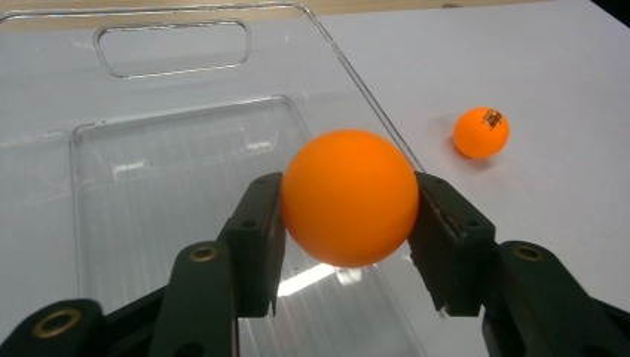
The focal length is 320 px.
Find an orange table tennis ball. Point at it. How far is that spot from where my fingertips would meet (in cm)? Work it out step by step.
Where the fingertips would meet: at (342, 199), depth ≈ 11.4 cm
Orange table tennis ball: at (482, 125), depth ≈ 23.7 cm
Forward = object depth - fingertip depth = 23.7 - 11.4 = 12.3 cm
Right of the fingertips ≈ 11.4 cm
Down from the fingertips ≈ -4.7 cm
Total distance = √(forward² + right² + down²) = √(12.3² + 11.4² + (-4.7)²) = 17.4 cm
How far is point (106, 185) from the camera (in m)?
0.195
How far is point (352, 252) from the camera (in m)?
0.074
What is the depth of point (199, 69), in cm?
26.6
